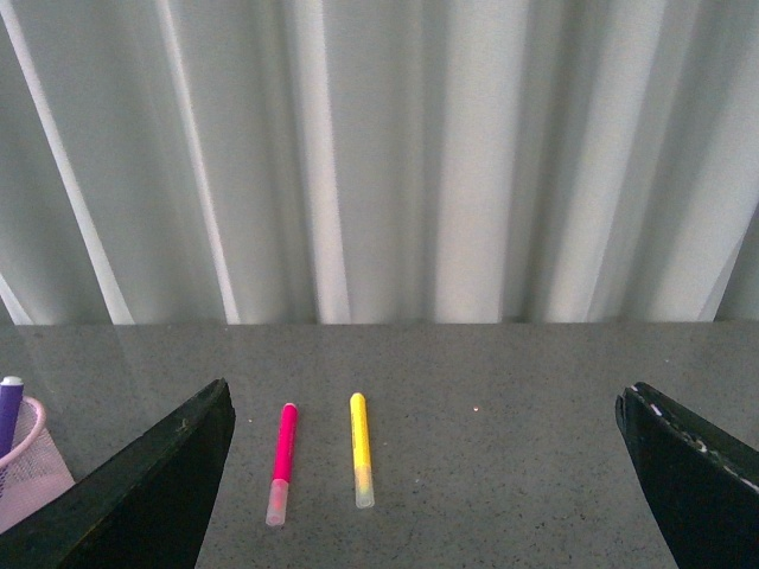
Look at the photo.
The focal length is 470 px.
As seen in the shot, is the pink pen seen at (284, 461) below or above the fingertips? below
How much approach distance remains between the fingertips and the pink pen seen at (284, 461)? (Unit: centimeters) 21.9
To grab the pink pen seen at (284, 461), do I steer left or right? left
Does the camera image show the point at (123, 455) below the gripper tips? yes
